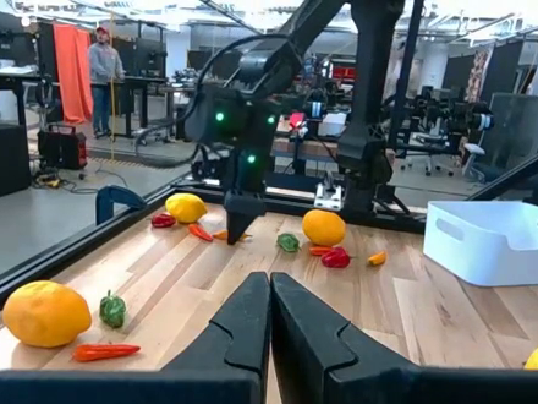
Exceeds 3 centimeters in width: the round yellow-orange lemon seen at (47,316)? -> Yep.
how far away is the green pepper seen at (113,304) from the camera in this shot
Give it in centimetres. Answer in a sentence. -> Seen from the camera, the green pepper seen at (113,304) lies at a depth of 39.7 centimeters.
